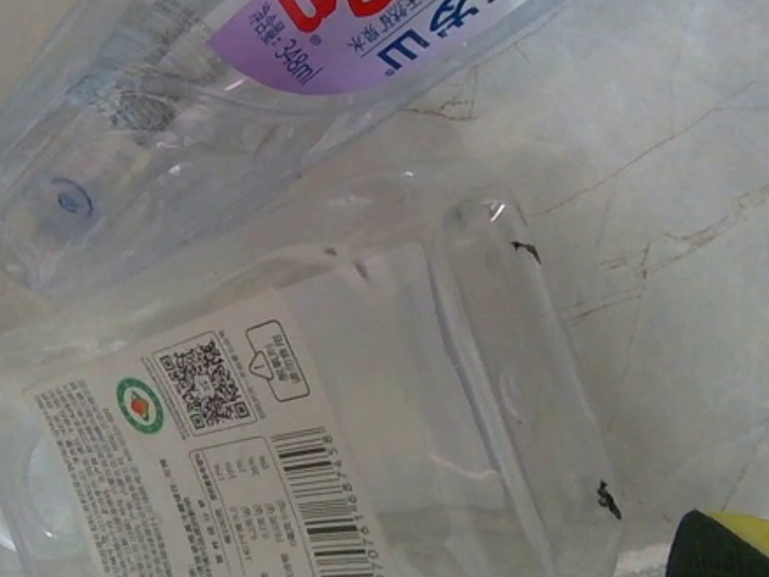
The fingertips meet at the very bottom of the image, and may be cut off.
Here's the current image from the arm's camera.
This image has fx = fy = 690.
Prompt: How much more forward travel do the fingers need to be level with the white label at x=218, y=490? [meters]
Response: around 0.034 m

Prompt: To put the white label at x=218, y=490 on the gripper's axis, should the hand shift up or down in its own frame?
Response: down

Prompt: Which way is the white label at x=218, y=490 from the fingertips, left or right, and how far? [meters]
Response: 0.021 m left

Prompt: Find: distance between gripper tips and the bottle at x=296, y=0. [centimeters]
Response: around 7.8 cm

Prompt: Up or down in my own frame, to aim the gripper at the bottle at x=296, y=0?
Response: up

